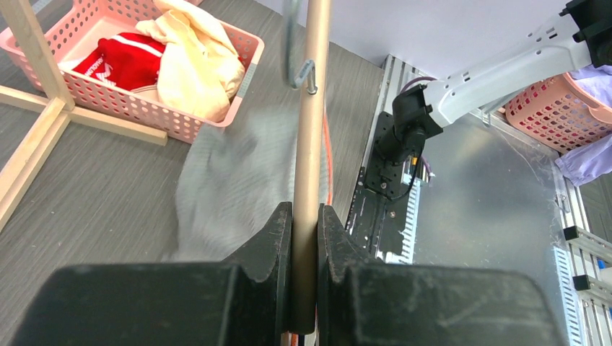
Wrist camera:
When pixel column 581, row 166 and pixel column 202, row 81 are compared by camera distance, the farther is pixel column 581, row 166.
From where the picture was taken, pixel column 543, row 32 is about 15.5 inches away.
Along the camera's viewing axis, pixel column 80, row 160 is 16.8 inches out.
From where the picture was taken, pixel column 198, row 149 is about 18.6 inches away.
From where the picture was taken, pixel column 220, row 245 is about 16.8 inches away.
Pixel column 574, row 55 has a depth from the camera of 14.7 inches.
